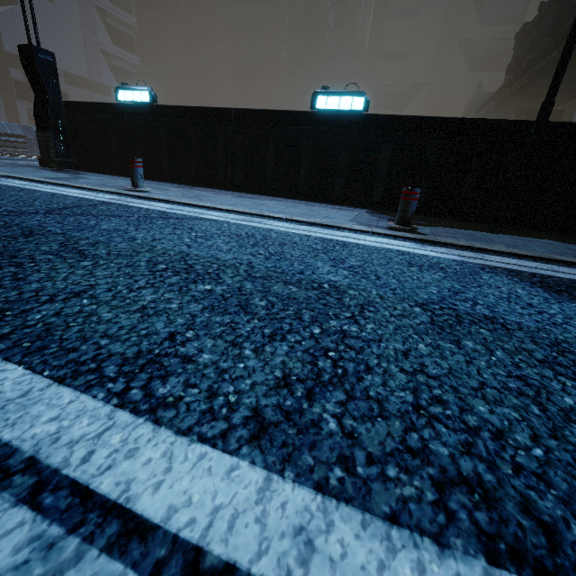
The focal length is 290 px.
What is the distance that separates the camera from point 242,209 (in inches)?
181

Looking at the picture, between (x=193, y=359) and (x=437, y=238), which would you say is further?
(x=437, y=238)

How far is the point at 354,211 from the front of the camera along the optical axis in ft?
20.3

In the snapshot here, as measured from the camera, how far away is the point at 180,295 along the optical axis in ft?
4.93

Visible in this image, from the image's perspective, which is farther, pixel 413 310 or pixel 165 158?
pixel 165 158

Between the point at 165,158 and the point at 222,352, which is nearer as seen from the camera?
the point at 222,352

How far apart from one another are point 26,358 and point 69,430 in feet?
1.34

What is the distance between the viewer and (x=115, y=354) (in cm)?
102

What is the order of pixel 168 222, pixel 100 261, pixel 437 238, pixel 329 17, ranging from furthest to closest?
pixel 329 17
pixel 437 238
pixel 168 222
pixel 100 261

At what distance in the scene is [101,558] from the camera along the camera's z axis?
1.65 feet

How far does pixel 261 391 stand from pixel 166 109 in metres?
9.34

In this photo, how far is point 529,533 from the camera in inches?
23.9

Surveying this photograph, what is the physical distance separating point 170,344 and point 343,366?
661 millimetres

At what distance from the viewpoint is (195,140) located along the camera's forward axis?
7766 mm

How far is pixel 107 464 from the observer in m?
0.65

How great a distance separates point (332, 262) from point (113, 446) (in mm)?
1934

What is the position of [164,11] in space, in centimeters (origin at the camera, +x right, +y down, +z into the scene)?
(-2594, -5802, 6038)

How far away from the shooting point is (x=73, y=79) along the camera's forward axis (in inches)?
1977

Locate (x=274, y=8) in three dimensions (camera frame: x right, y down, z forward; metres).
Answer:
(-2.46, -52.58, 54.19)

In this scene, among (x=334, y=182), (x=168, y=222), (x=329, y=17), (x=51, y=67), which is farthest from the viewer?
(x=329, y=17)

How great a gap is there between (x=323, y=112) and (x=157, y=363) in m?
7.24

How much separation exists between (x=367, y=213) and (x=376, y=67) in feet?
212

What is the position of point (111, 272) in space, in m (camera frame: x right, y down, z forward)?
(-1.05, -0.09, 1.71)
